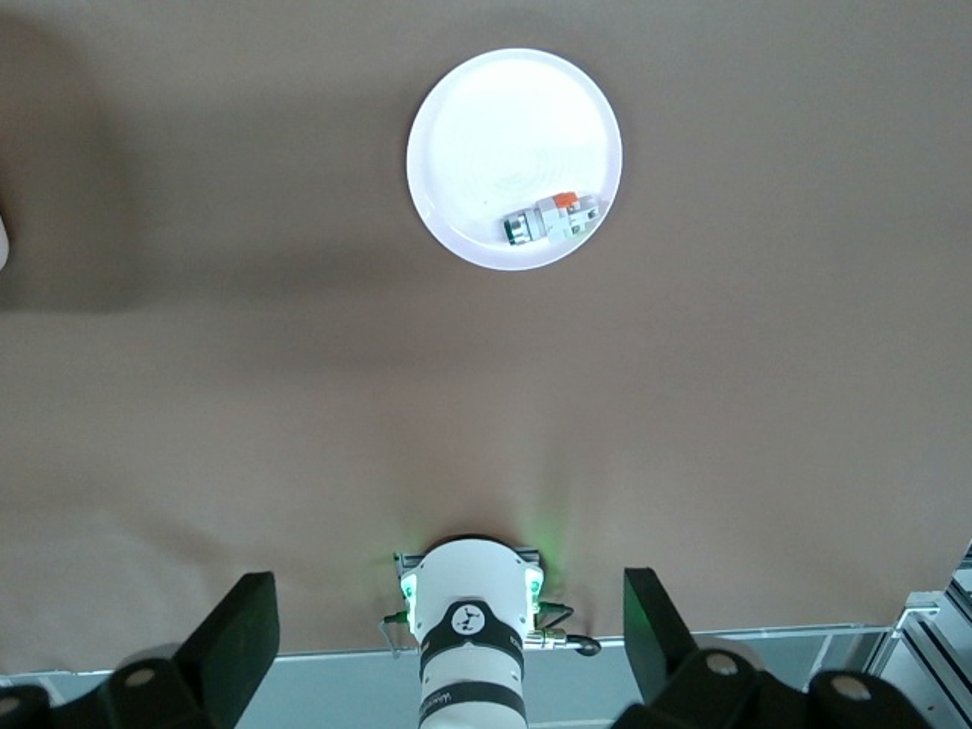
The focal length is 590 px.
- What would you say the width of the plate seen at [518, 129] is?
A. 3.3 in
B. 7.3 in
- B.
